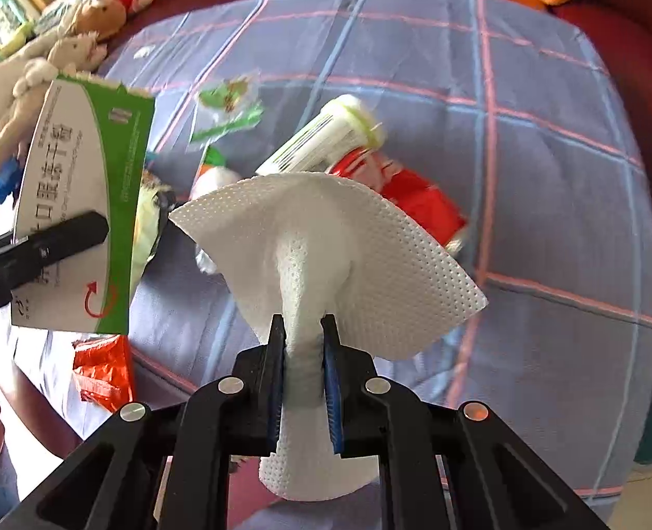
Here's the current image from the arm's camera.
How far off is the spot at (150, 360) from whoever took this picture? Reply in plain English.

The spot at (150, 360) has a depth from the camera of 23.4 centimetres.

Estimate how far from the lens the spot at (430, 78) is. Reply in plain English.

Measured from the camera, the spot at (430, 78) is 27.1 centimetres away.

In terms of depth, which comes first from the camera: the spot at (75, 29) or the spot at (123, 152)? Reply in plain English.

In the comparison between the spot at (75, 29) and the spot at (123, 152), the closer to the camera is the spot at (123, 152).

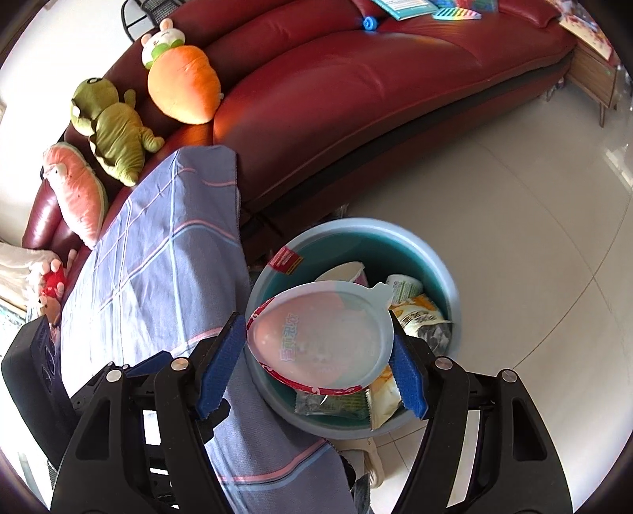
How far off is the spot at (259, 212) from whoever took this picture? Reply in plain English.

The spot at (259, 212) has a depth from the camera of 56.6 centimetres.

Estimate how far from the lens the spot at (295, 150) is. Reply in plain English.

Measured from the camera, the spot at (295, 150) is 44.7 centimetres away.

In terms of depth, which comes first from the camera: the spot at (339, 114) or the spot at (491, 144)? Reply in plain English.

In the comparison between the spot at (339, 114) and the spot at (491, 144), the closer to the camera is the spot at (339, 114).

